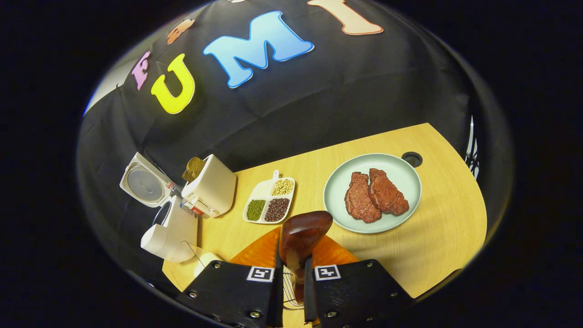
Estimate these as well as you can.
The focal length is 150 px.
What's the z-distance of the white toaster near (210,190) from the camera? about 392 millimetres
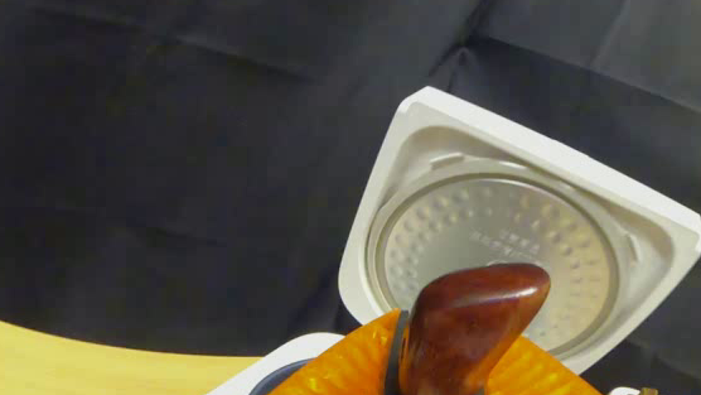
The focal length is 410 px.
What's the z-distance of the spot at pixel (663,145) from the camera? about 400 millimetres
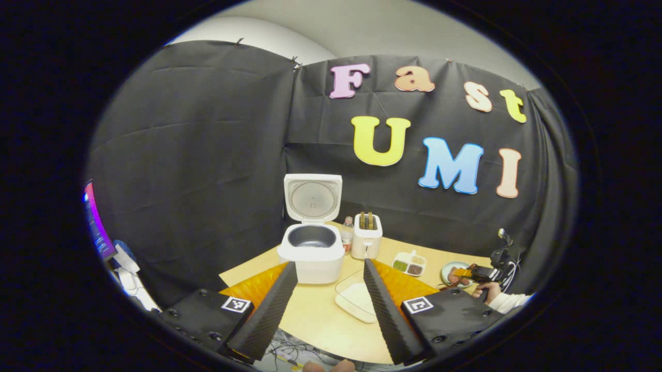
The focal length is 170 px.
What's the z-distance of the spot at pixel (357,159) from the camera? about 1011 millimetres
